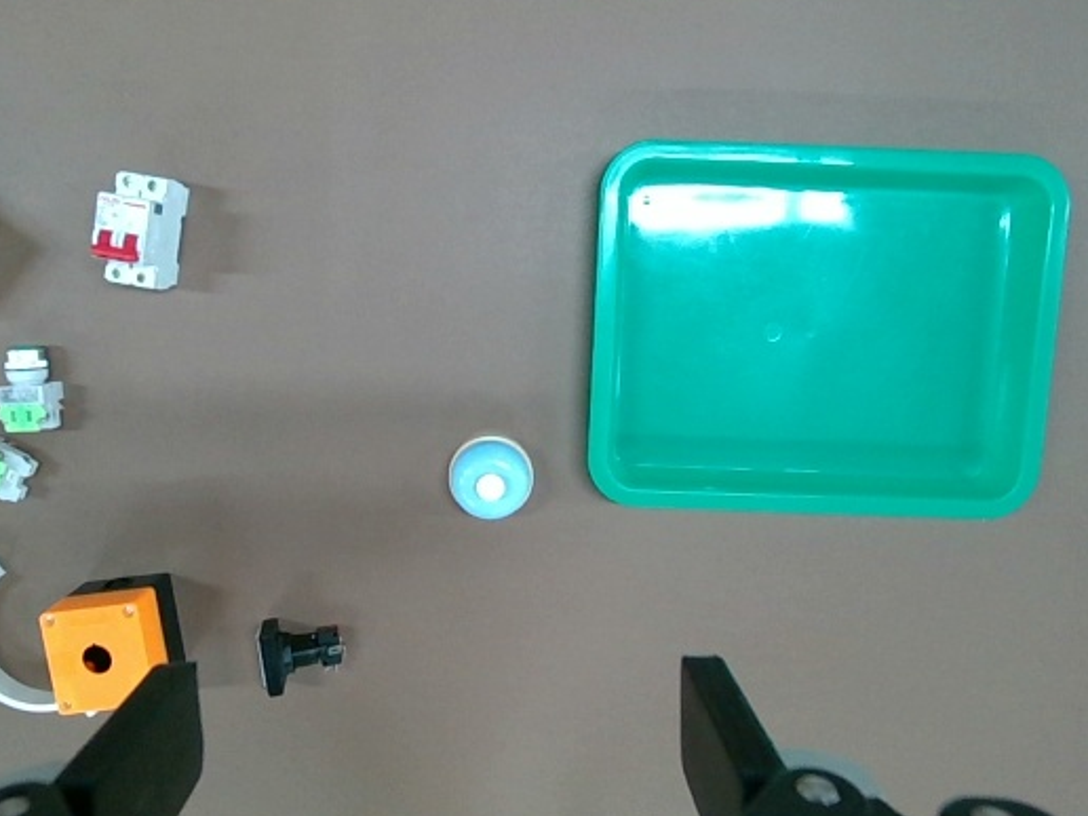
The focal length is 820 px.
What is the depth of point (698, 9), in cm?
58.4
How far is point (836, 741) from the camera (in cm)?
64.9
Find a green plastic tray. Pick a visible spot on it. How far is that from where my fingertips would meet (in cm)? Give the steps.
Where the fingertips would meet: at (440, 673), depth ≈ 16.4 cm
Green plastic tray: at (823, 340), depth ≈ 61.0 cm
Ahead = object depth - fingertip depth = 61.0 - 16.4 = 44.6 cm
Right of the fingertips ≈ 25.8 cm
Down from the fingertips ≈ -8.7 cm
Straight-line distance = √(ahead² + right² + down²) = √(44.6² + 25.8² + (-8.7)²) = 52.3 cm
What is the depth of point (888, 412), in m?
0.616
